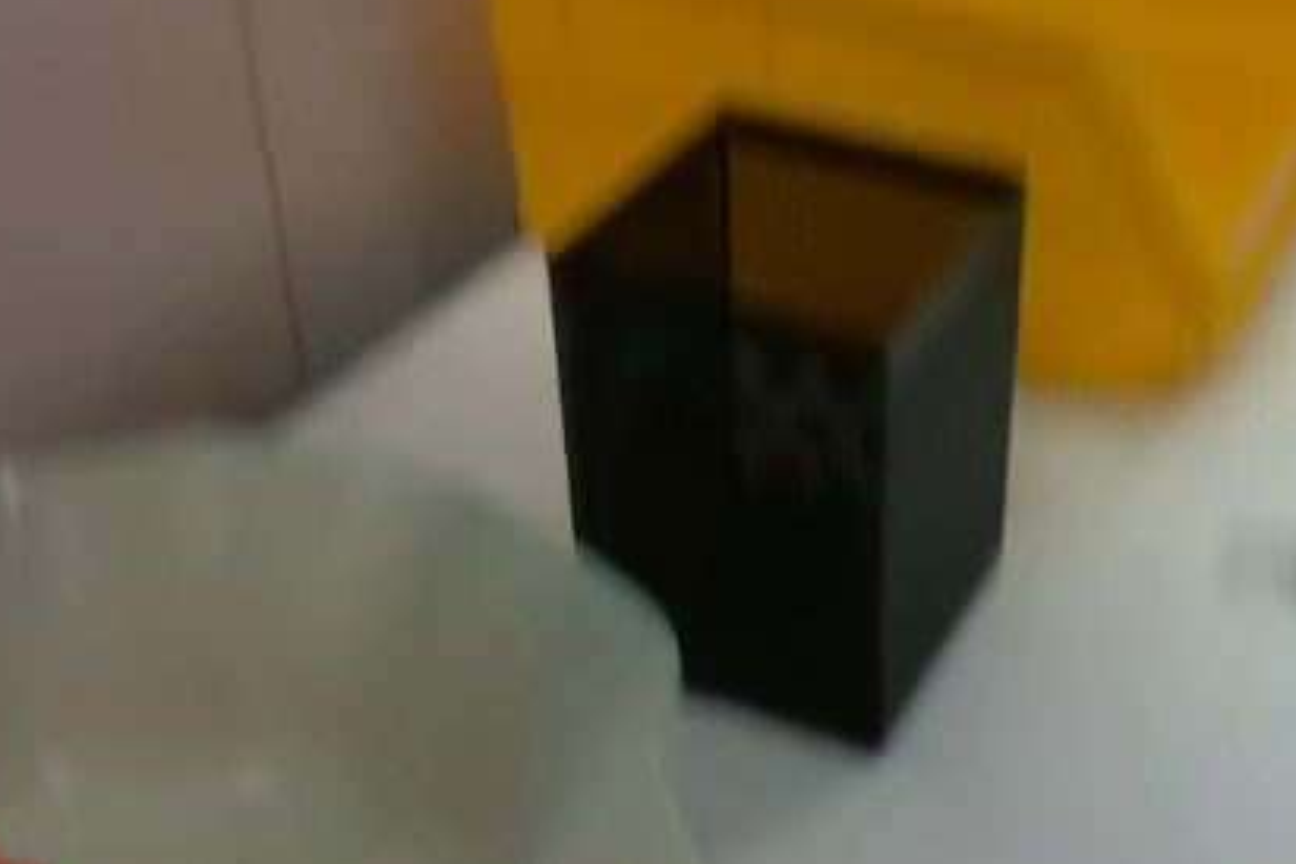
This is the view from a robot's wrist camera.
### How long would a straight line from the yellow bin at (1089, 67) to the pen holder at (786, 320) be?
12.9 centimetres.

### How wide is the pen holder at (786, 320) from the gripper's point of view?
9.6 centimetres.

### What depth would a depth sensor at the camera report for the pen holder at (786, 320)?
34.2 centimetres.

